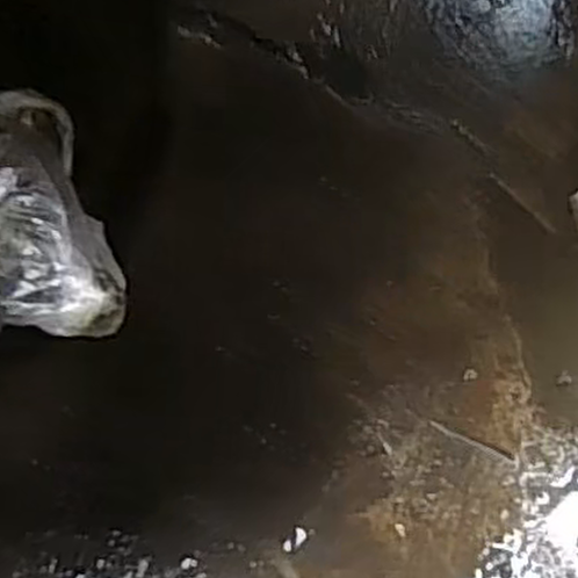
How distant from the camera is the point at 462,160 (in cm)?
94.3

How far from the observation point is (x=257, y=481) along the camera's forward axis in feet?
2.73

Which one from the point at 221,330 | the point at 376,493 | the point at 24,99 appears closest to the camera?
the point at 24,99

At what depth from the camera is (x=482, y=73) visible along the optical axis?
101.2 centimetres

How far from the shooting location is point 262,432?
84.9 centimetres

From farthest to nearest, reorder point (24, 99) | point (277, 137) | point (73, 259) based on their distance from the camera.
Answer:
point (277, 137), point (24, 99), point (73, 259)

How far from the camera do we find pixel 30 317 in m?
0.40

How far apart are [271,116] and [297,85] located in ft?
0.17

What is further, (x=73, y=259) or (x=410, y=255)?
(x=410, y=255)

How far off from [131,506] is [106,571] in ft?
0.19

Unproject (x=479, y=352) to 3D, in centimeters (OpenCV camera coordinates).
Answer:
(18.9, 6.3, 86.0)

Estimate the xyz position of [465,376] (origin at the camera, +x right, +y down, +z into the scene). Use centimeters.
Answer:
(17.3, 8.5, 85.2)

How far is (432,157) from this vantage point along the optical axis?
94.5 centimetres

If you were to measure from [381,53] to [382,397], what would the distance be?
1.407 feet

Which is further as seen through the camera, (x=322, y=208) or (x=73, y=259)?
(x=322, y=208)

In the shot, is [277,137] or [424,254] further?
[277,137]

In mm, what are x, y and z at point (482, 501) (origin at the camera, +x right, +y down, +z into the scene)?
(175, 192, 791)

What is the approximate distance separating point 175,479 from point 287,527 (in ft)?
0.37

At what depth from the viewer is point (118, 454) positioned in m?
0.85

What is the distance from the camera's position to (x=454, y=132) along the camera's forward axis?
961 millimetres

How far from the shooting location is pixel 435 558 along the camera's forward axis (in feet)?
2.54

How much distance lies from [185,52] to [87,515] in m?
0.54

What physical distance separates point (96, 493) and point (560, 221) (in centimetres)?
52.5
